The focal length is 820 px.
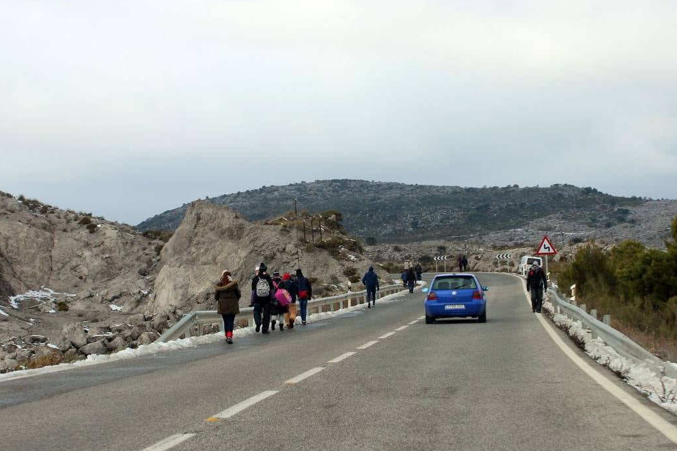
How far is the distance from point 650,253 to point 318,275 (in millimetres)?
34882

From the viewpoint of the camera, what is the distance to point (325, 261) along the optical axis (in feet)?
210

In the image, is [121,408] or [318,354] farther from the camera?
[318,354]

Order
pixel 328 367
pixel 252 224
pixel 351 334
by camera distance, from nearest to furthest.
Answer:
pixel 328 367 < pixel 351 334 < pixel 252 224

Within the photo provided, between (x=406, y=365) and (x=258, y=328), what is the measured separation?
1171cm

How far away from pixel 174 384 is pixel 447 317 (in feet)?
45.3

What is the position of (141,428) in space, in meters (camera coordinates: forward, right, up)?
(7.69, -1.83, -1.89)

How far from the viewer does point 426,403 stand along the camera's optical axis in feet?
28.7

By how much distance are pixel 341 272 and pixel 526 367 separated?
51.3 meters

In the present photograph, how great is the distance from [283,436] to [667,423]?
339 centimetres

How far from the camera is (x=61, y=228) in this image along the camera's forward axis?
219ft

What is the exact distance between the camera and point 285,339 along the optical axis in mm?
20301

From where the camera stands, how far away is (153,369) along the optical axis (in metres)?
13.6

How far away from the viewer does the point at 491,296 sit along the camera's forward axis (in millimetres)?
43646

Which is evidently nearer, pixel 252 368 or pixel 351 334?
pixel 252 368

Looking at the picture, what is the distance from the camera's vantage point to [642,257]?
29878mm

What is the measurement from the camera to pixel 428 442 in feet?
21.8

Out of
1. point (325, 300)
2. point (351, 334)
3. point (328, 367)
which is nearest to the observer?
point (328, 367)

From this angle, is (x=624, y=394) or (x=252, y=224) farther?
(x=252, y=224)

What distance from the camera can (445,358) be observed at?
13752mm

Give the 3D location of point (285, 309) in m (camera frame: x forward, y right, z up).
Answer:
(24.35, -1.58, -2.48)

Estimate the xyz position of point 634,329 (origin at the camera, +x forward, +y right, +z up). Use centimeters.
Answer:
(1829, 660, -233)

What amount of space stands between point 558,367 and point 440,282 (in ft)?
40.0
